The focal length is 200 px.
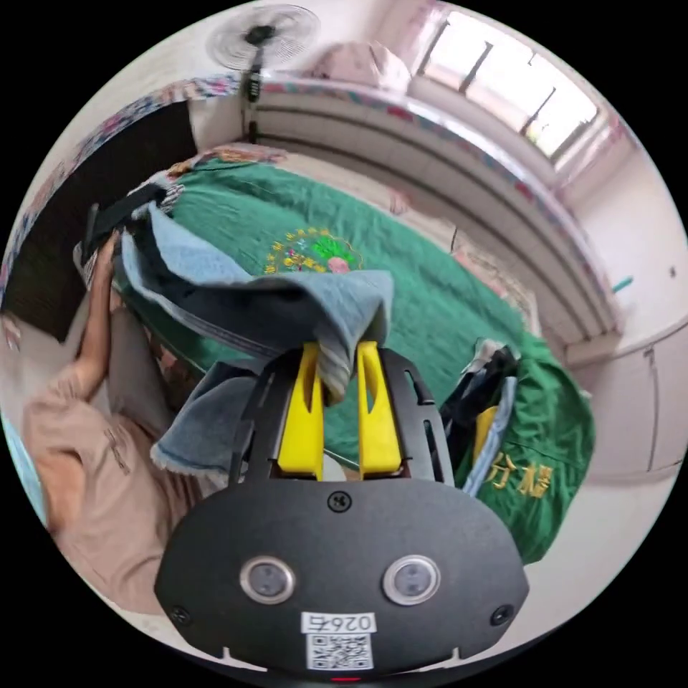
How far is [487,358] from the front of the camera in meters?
0.608

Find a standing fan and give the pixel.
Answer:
(261, 35)

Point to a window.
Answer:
(516, 86)

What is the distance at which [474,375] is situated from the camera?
0.589m

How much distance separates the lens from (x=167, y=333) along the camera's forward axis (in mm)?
475

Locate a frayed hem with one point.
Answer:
(188, 471)

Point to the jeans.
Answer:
(257,297)
